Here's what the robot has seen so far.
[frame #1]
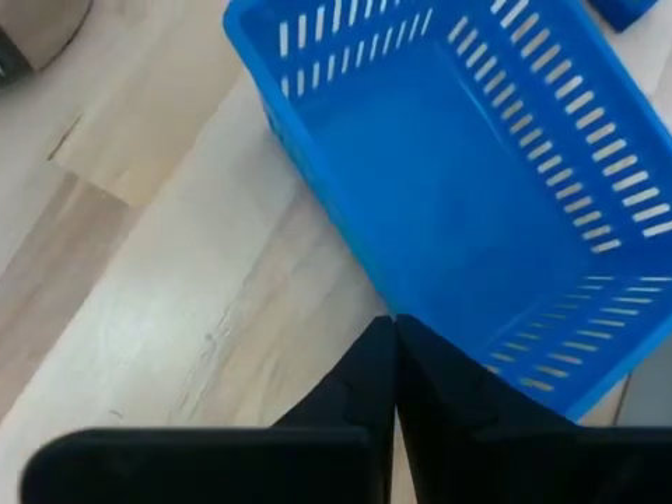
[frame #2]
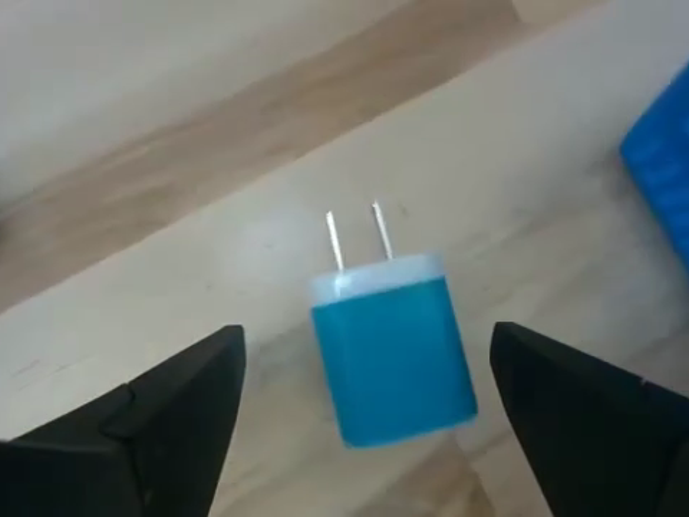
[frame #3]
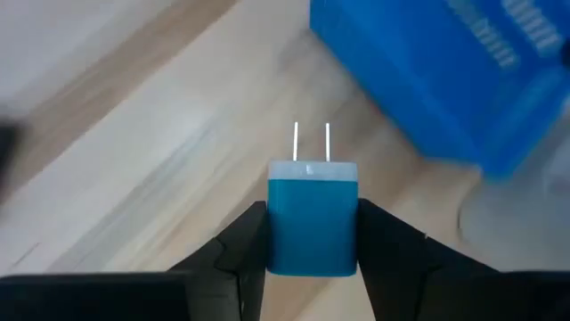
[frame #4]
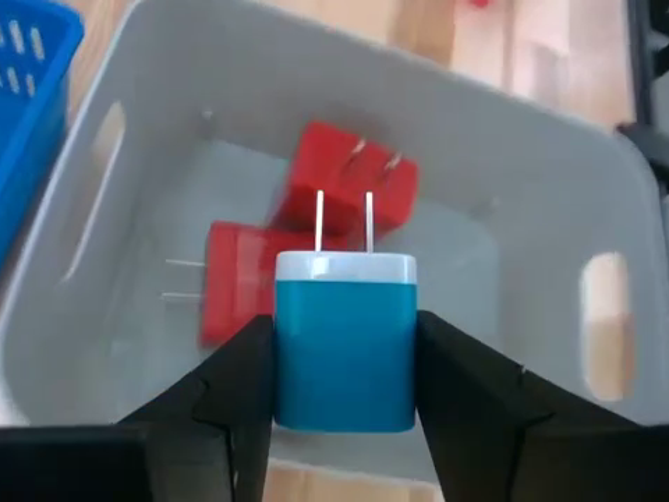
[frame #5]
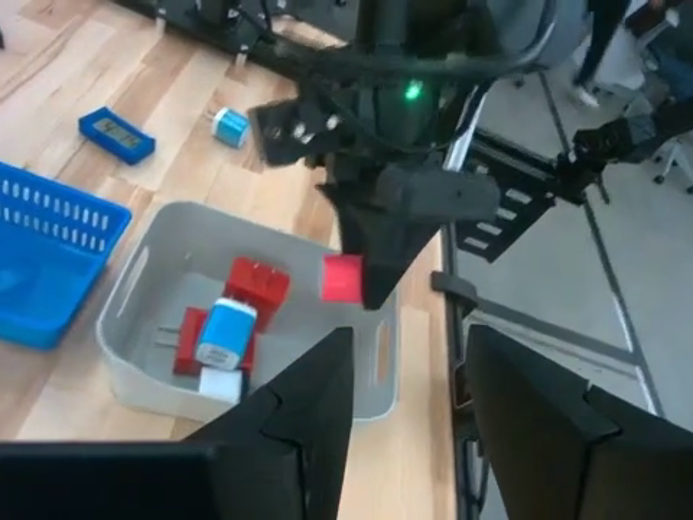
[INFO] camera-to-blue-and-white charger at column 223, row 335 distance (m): 0.327
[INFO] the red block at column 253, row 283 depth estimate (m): 0.367
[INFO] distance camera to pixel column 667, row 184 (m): 3.470
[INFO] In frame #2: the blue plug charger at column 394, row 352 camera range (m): 0.103
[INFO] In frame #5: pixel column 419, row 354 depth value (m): 0.461
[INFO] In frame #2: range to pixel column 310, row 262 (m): 0.137
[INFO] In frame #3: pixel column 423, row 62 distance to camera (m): 0.210
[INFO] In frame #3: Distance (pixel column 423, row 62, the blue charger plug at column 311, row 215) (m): 0.174
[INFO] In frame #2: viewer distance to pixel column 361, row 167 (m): 0.142
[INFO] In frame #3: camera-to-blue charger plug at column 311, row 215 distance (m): 0.093
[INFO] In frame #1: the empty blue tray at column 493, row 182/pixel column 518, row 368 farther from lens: empty blue tray at column 493, row 182
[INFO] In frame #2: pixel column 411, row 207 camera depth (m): 0.141
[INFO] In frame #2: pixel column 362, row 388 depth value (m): 0.102
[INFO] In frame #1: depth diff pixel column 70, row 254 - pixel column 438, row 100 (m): -0.035
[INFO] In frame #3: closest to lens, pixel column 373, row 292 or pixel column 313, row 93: pixel column 373, row 292
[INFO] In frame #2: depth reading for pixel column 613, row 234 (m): 0.142
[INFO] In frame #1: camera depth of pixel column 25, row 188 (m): 0.165
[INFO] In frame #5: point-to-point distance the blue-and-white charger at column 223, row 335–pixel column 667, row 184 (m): 4.119
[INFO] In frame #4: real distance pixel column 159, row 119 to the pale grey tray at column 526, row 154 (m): 0.147
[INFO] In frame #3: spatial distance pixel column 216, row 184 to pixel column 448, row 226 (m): 0.165
